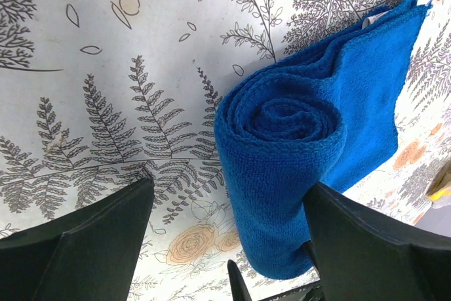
[request] so is the royal blue towel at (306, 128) left of the tool tip or what
[reply] No.
[request] How far ahead along the tool axis is the royal blue towel from the TCP? Tell me briefly.
[reply] Roughly 1.0 cm.
